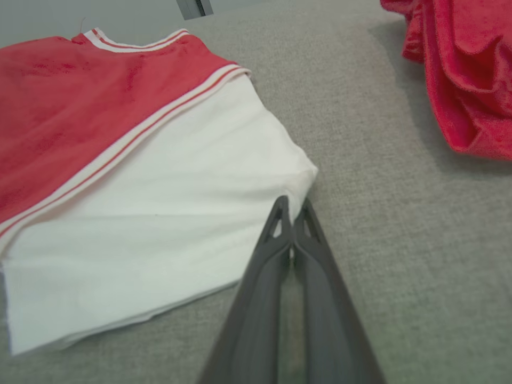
The white cloth at pixel column 143, row 246 — how long is it in cm? Digits only.
=> 13.2
The white cloth at pixel column 143, row 246 is how far from the camera in cm? Digits only.
=> 10.3
